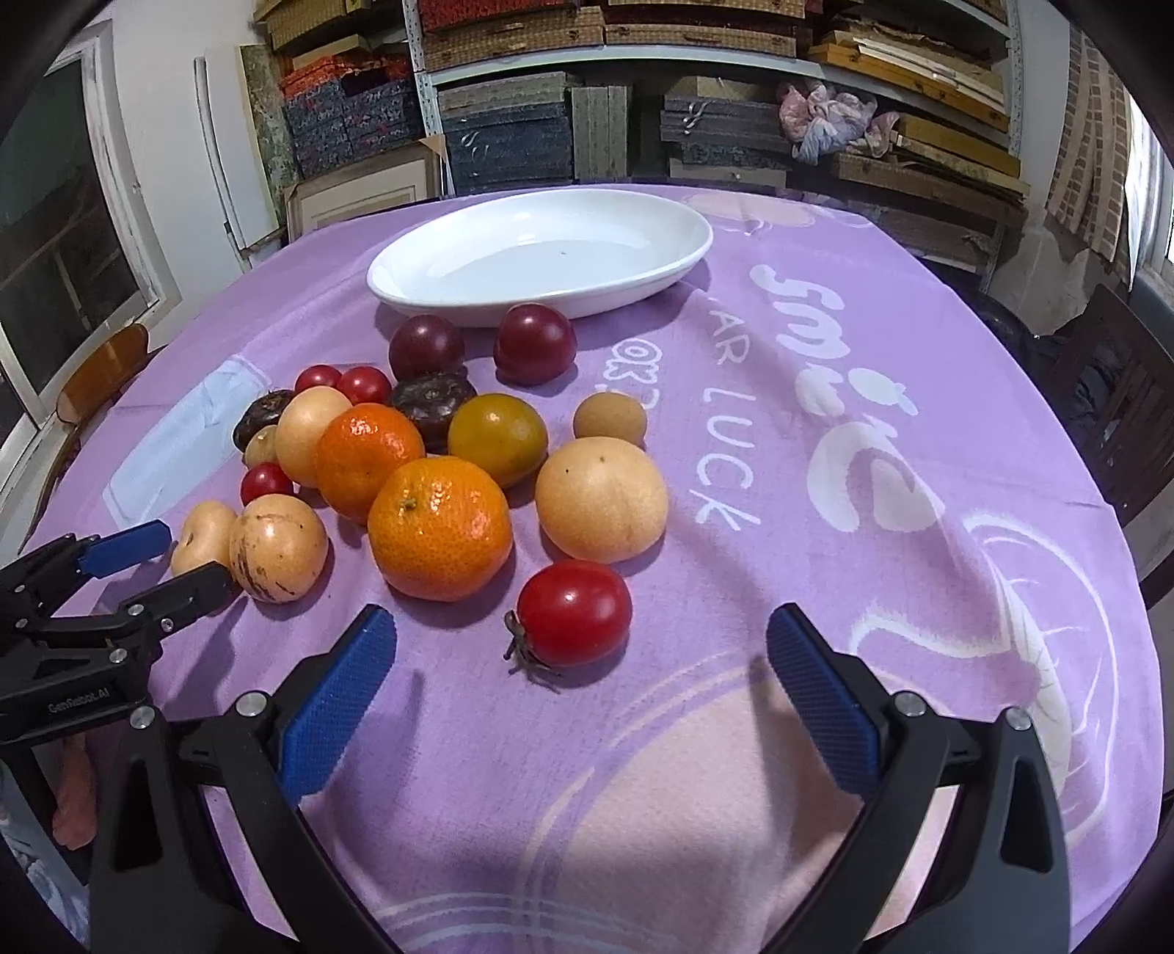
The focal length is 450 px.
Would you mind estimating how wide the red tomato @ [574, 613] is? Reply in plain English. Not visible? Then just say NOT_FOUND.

Just about 3.2 cm.

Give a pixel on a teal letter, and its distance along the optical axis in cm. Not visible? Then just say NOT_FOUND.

NOT_FOUND

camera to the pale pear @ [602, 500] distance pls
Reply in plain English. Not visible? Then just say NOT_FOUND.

13.8 cm from the camera.

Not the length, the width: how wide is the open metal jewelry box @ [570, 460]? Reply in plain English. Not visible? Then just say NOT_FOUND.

NOT_FOUND

